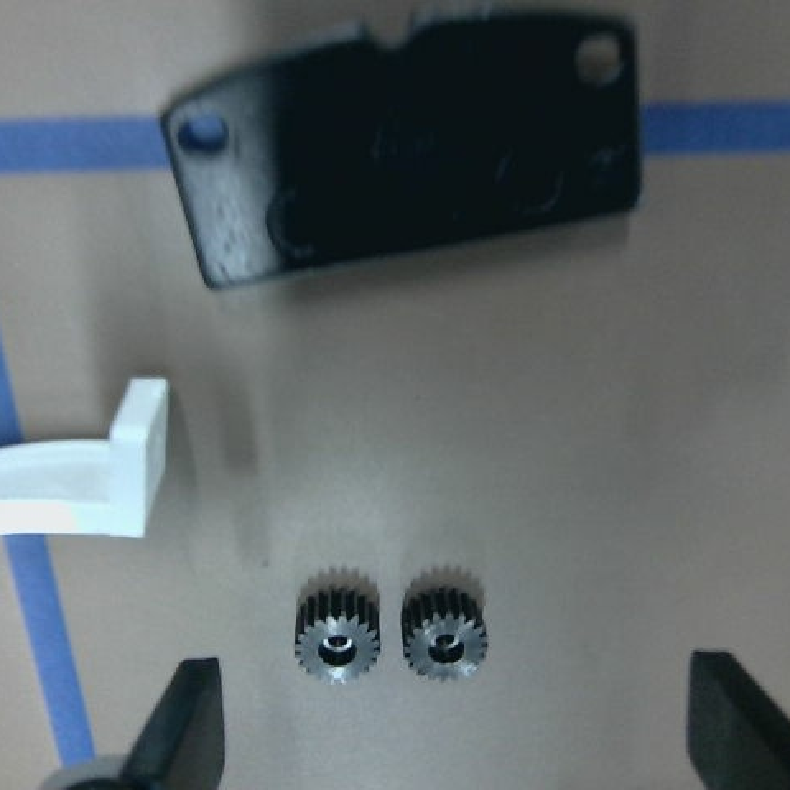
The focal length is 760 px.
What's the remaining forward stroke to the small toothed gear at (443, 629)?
1.2 inches.
